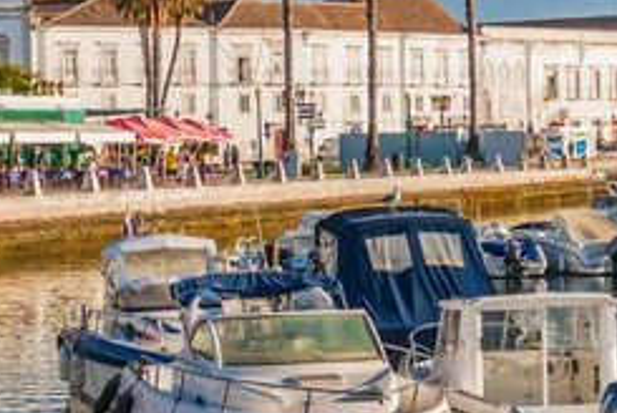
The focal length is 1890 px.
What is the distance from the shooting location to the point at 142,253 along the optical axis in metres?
34.0

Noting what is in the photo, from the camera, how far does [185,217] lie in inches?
2919

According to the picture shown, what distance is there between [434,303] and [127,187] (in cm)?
4610

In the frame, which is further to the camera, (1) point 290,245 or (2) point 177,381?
(1) point 290,245

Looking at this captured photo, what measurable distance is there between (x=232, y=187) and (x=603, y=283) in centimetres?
2870

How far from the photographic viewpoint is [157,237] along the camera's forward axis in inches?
1374

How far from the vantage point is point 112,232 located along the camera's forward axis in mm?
69841

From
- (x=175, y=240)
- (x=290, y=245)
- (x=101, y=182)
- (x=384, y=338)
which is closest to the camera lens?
(x=384, y=338)

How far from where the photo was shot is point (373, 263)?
95.4 feet

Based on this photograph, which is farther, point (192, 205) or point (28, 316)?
point (192, 205)

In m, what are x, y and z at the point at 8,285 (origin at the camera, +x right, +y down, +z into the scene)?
(-8.38, 2.22, 52.89)

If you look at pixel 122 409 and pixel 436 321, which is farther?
pixel 436 321

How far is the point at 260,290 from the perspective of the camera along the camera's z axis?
26.9 metres

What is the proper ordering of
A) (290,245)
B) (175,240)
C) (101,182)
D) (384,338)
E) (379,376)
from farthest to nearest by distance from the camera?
(101,182), (290,245), (175,240), (384,338), (379,376)

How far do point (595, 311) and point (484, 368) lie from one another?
1.59m

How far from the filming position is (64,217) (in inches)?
2675

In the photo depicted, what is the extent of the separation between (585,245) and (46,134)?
25674 millimetres

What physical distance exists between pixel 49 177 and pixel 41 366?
3933 centimetres

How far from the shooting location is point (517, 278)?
177ft

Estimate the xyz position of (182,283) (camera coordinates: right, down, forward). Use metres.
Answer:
(-1.86, 1.13, 27.85)

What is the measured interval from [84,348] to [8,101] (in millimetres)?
49889

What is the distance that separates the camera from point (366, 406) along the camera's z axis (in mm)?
20365

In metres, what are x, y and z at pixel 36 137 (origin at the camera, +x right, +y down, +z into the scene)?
(-10.33, -2.63, 71.94)
